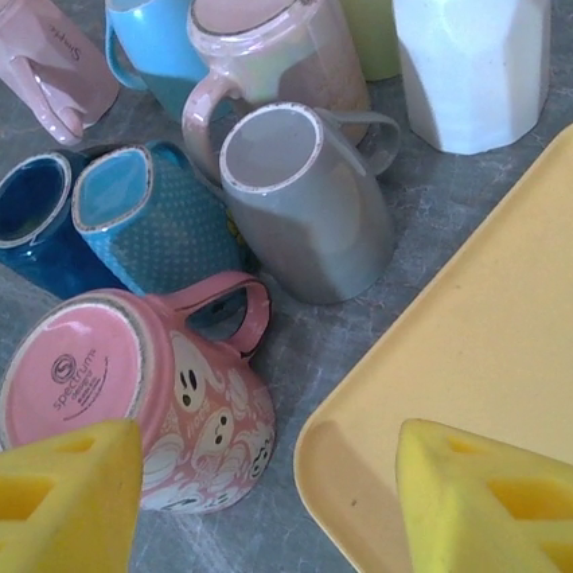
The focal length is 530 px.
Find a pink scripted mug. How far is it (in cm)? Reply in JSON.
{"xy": [35, 49], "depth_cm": 41.1}
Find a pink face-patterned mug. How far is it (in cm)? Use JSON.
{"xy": [116, 354], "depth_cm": 20.9}
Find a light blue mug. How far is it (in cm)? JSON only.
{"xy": [148, 0], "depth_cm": 34.2}
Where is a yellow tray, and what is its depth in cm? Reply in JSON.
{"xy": [549, 340], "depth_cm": 25.5}
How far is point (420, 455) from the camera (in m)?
0.08
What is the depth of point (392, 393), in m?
0.27
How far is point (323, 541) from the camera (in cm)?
25.6
